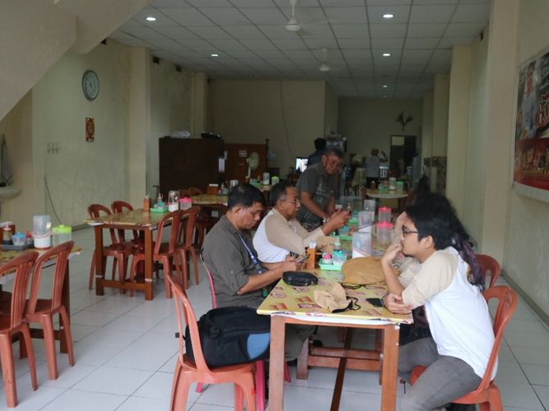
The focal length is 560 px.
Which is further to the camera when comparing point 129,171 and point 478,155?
point 129,171

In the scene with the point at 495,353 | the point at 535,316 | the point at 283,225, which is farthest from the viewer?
the point at 535,316

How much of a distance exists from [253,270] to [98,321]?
2.04 m

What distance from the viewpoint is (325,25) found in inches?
327

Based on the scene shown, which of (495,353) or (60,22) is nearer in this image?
(495,353)

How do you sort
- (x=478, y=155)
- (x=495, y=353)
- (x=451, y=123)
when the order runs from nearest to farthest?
1. (x=495, y=353)
2. (x=478, y=155)
3. (x=451, y=123)

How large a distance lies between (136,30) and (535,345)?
24.4 feet

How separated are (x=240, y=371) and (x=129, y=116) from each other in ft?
28.8

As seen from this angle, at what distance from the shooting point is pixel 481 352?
2356mm

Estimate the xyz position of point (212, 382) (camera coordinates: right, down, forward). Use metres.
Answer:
(-0.28, 0.81, 2.56)

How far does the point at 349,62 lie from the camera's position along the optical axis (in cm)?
1169

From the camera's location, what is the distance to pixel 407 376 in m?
2.71

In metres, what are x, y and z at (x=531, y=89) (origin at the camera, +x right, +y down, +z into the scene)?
(2.49, -1.13, 5.39)

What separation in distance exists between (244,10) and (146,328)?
190 inches

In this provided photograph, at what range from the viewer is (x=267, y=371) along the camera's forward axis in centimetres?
324

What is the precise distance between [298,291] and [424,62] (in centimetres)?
986

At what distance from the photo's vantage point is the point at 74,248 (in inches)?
152

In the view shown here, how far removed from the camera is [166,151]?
10.9 meters

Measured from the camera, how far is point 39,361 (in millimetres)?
3760

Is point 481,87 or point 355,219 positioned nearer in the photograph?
point 355,219

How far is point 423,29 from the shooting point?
27.8ft

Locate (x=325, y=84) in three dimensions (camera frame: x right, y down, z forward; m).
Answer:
(1.31, -3.12, 14.36)

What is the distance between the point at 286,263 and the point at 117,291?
9.57 feet
